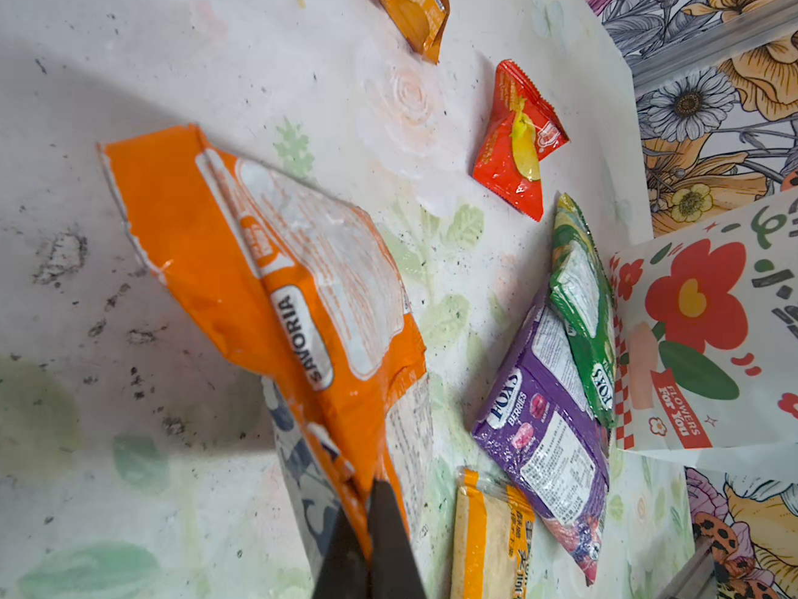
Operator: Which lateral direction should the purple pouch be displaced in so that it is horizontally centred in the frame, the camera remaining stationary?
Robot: left
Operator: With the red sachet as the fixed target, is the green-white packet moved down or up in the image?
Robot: up
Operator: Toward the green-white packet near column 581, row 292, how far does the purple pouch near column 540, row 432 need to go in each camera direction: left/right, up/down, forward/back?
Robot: right by 0.051 m, up by 0.083 m, forward by 0.047 m
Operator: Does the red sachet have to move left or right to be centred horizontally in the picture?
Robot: left
